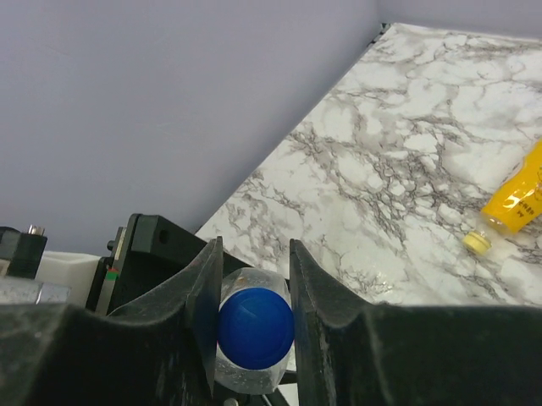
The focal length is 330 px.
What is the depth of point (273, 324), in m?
0.115
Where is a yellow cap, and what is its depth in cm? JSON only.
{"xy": [475, 241], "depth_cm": 43.0}
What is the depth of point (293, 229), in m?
0.619
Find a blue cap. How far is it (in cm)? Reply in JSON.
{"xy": [255, 317], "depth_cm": 11.5}
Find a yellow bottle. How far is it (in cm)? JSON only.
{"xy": [517, 203], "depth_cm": 40.9}
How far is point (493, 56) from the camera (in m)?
0.590
